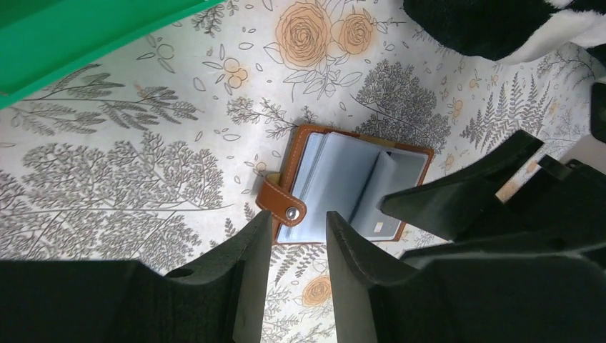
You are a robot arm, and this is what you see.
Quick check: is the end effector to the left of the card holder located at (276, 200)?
no

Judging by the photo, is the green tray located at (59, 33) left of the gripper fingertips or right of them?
left

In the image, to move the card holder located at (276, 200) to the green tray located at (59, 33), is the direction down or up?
up

